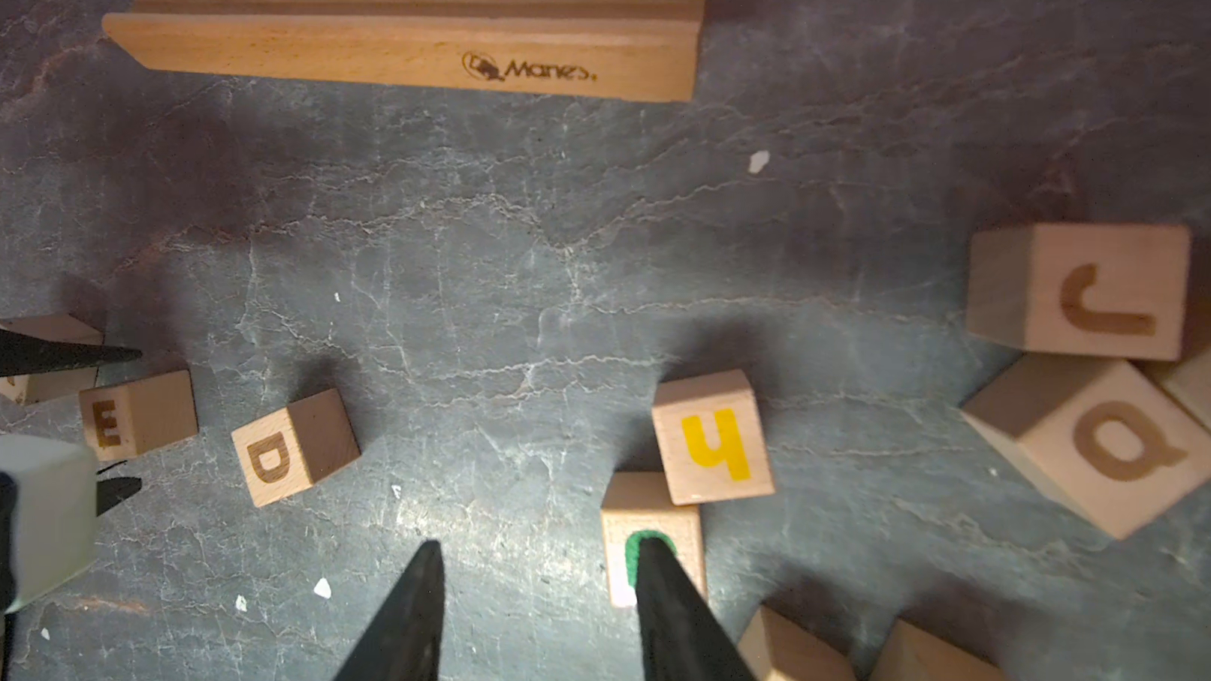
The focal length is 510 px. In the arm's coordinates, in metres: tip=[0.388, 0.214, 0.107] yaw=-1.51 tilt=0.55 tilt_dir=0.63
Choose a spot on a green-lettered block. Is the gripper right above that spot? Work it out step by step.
Green-lettered block: pixel (643, 504)
Where the gripper would land: (619, 436)
Gap right in the image ≈ 0.011 m
Gap up in the image ≈ -0.012 m
Image right, in the arm's axes = (cos(yaw), sin(yaw)) = (cos(-1.51), sin(-1.51)) = (0.061, -0.998)
Image up, in the arm's axes = (-sin(yaw), cos(yaw)) = (0.998, 0.061)
Move = gap right × image right + gap up × image up = 0.011 × (0.061, -0.998) + (-0.012) × (0.998, 0.061) = (-0.011, -0.012) m
Target = tip + move = (0.388, 0.214) + (-0.011, -0.012) = (0.377, 0.202) m
Distance to move = √((-0.011)² + (-0.012)²) = 0.016 m
Lined up (within 0.02 m)? 0.016 < 0.02, so yes
